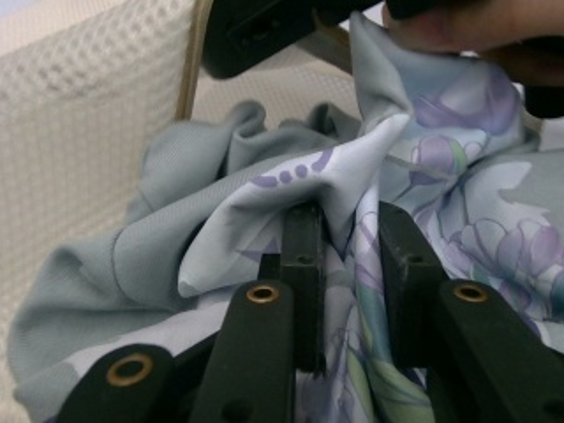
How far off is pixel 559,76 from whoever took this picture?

It's 142mm away.

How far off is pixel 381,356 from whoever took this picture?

It's 73mm away.

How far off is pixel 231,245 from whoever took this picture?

It's 94mm away.

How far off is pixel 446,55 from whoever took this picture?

It's 127mm away.

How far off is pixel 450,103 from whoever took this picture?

It's 130mm away.

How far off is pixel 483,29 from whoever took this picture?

It's 114mm away.

